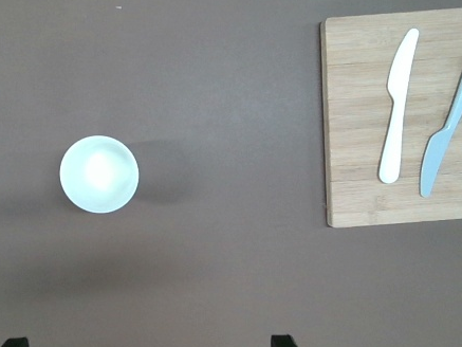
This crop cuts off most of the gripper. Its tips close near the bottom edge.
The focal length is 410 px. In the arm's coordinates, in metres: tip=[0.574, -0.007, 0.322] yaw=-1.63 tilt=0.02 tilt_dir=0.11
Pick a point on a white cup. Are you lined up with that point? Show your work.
White cup: at (97, 169)
Spot straight below the gripper: (166, 216)
Gap right in the picture ≈ -0.072 m
Gap up in the picture ≈ 0.059 m
Picture right, in the arm's axes = (cos(yaw), sin(yaw)) = (cos(-1.63), sin(-1.63)) = (-0.059, -0.998)
Picture up, in the arm's axes = (-sin(yaw), cos(yaw)) = (0.998, -0.059)
Move = gap right × picture right + gap up × picture up = -0.072 × (-0.059, -0.998) + 0.059 × (0.998, -0.059) = (0.063, 0.068) m
New position = tip + move = (0.574, -0.007) + (0.063, 0.068) = (0.637, 0.061) m
Distance to move = √(0.063² + 0.068²) = 0.093 m
Lined up (within 0.02 m)? 0.093 ≥ 0.02, so no
